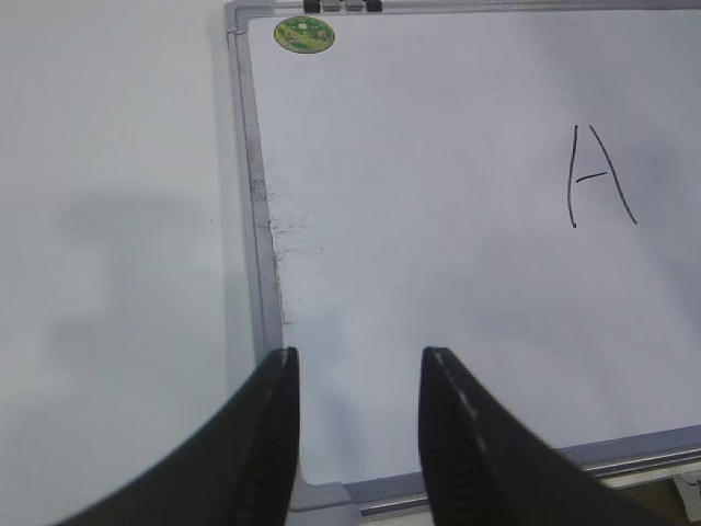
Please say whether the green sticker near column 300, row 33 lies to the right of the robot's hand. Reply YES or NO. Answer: NO.
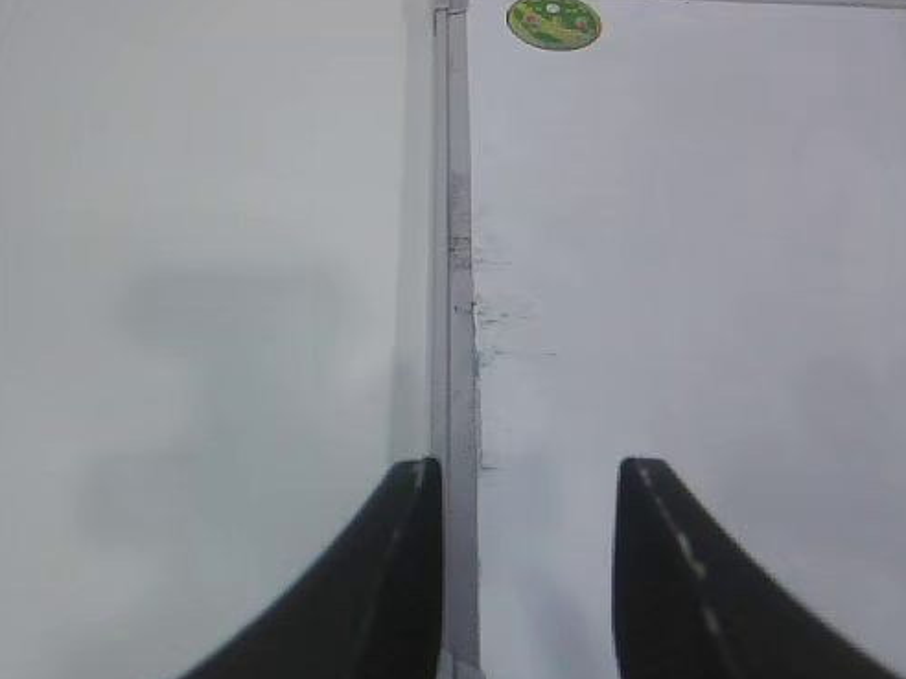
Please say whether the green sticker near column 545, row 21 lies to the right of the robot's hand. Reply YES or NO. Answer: YES.
